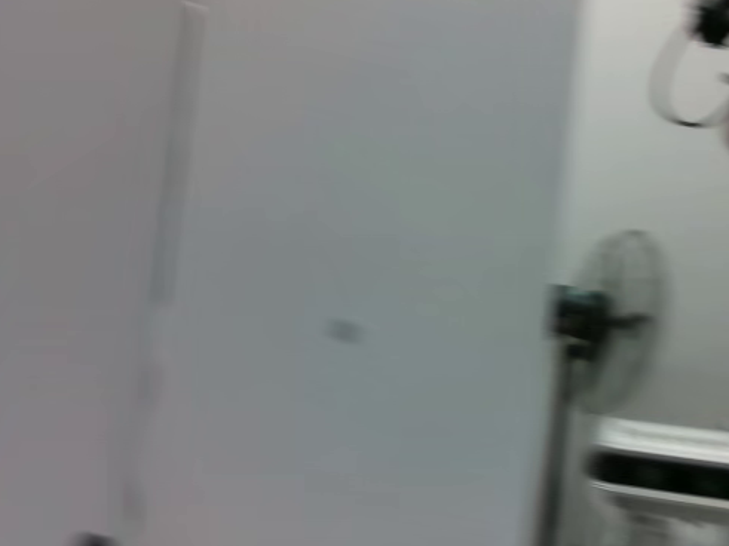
Not the pixel distance, the real one: how far is point column 348, row 206 from the standing fan seen at column 600, row 307 in cm? Just the number.
163.0
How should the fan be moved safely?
Switch it off first, then hold it by the pole and keep clear of the blades.
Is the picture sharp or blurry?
The picture is blurry, with soft edges throughout.
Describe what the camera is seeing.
A blurry indoor view shows large plain grey panels, with a fan on a pole and a white object with a dark band to their right.
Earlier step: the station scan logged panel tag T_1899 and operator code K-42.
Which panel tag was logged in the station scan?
T_1899
Camera-to-standing fan seen at column 600, row 307 range in cm? Just the number.
237.5
